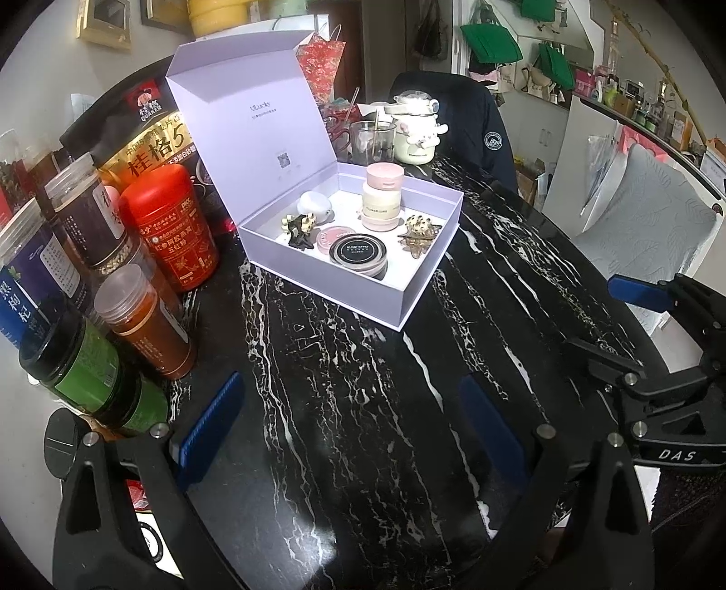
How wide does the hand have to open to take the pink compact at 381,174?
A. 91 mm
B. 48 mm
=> B
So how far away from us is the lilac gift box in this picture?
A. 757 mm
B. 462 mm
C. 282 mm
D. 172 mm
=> C
